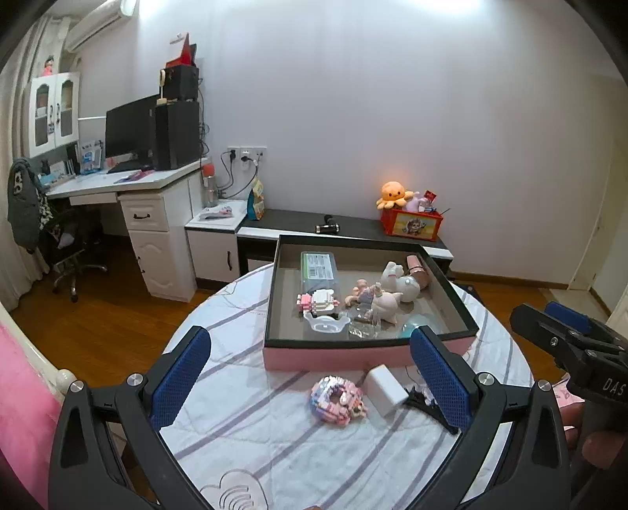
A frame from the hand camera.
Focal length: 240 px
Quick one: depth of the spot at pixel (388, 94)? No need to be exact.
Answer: 108 cm.
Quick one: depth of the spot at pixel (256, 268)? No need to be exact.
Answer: 130 cm.
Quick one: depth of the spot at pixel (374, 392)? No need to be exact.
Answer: 23 cm.
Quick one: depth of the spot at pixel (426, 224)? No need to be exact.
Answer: 124 cm.
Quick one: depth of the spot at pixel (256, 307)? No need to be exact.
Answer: 35 cm.
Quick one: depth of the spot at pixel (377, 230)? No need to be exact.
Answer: 134 cm.
